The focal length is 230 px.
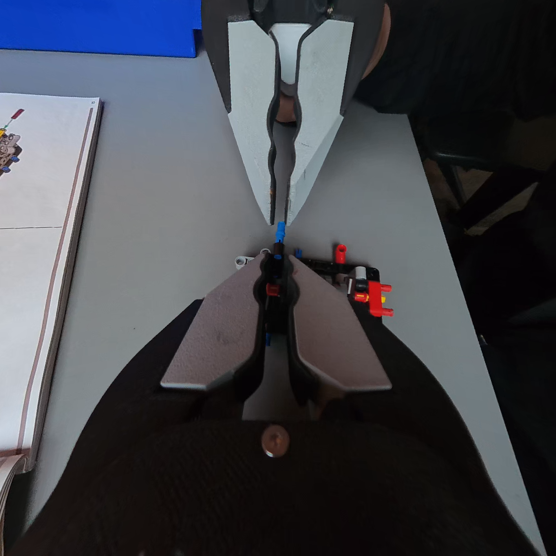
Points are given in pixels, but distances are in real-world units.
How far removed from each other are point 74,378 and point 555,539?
372 millimetres

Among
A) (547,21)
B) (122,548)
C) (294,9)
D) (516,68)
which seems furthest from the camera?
(516,68)

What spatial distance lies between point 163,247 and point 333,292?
130 mm

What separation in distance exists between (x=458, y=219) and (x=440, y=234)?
0.33 m

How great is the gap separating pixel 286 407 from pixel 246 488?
0.353 ft

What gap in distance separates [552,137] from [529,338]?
0.31 m

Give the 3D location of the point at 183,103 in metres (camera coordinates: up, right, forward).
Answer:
(0.166, -0.090, 0.222)

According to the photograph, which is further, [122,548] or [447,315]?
[447,315]

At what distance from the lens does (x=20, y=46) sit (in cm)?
21.8

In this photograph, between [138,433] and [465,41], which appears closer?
[138,433]

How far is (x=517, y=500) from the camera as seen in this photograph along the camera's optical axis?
14.0 centimetres

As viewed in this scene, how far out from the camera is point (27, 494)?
114mm

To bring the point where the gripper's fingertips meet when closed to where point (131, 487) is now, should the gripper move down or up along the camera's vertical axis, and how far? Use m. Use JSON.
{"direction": "down", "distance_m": 0.054}

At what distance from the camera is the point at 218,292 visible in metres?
0.10

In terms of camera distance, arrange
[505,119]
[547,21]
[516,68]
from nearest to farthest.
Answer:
1. [547,21]
2. [516,68]
3. [505,119]

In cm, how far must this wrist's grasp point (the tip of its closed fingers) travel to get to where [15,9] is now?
30.6

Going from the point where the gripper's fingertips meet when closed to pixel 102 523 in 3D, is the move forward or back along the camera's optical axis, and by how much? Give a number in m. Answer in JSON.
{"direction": "back", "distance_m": 0.113}

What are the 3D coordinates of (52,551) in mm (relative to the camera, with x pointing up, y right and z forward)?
(-44, -36, 37)

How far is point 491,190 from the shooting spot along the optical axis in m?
0.37

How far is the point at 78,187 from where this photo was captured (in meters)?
0.17

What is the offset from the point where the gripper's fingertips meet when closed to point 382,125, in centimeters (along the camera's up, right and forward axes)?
(14.8, 11.1, 9.6)

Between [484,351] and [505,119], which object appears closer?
[484,351]

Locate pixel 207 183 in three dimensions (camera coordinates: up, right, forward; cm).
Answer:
(7.8, -5.9, 19.3)

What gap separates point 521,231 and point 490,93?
15.8 cm

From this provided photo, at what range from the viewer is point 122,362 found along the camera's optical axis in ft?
0.46

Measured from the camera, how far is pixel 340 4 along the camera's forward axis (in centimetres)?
11.3

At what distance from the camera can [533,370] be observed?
17.0 centimetres
